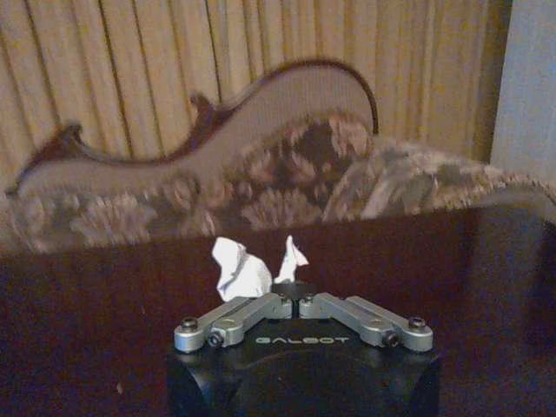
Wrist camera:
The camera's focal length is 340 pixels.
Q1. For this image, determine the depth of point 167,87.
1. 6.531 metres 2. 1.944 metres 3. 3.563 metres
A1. 2. 1.944 metres

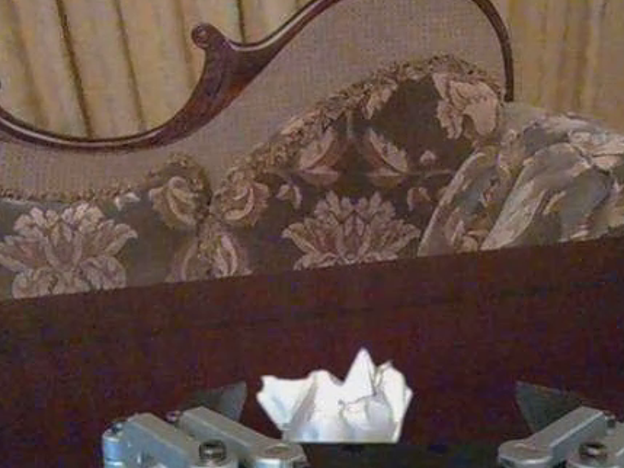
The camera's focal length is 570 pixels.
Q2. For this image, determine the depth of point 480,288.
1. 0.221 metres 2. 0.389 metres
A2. 2. 0.389 metres

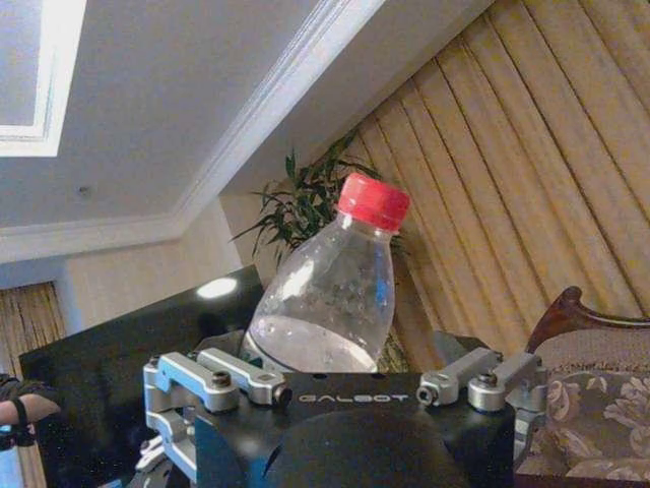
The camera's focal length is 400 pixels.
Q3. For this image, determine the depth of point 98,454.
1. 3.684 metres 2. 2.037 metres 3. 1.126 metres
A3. 2. 2.037 metres

